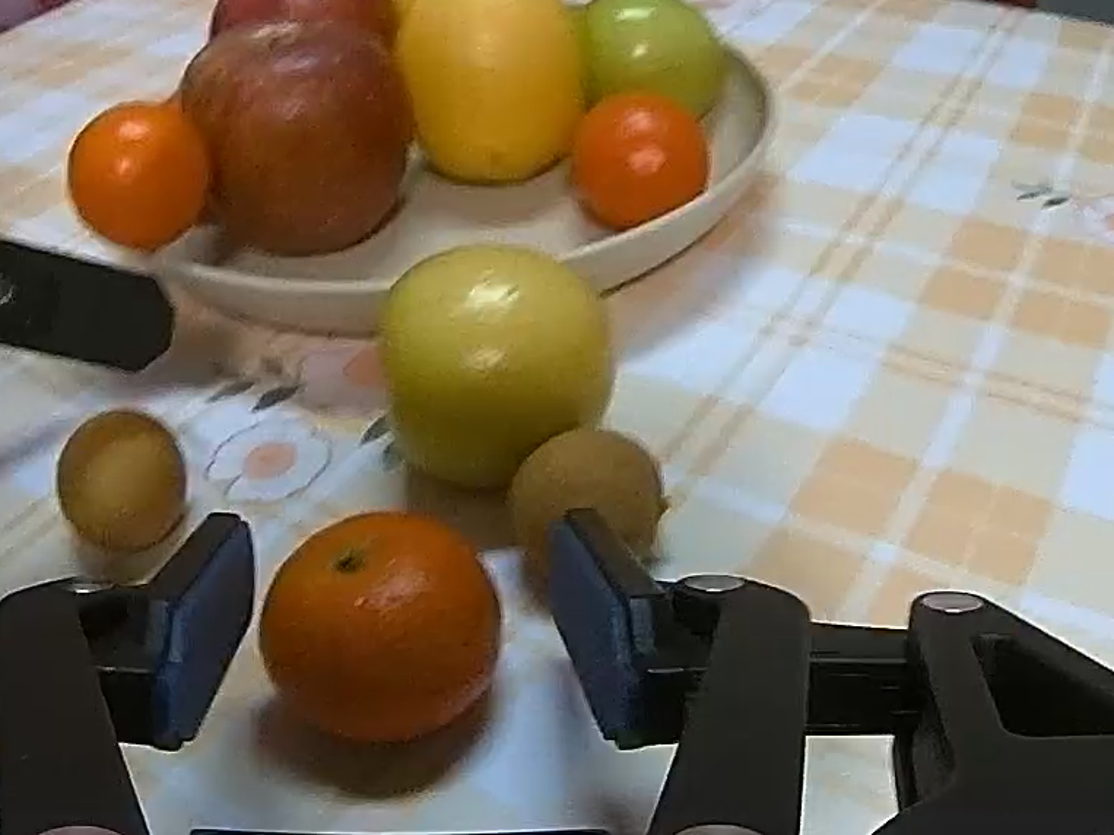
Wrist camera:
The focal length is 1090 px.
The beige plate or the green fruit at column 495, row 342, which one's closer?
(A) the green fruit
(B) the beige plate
(A) the green fruit
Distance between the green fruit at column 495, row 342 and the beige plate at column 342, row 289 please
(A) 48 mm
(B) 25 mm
(A) 48 mm
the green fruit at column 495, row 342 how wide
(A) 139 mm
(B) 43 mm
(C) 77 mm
(B) 43 mm
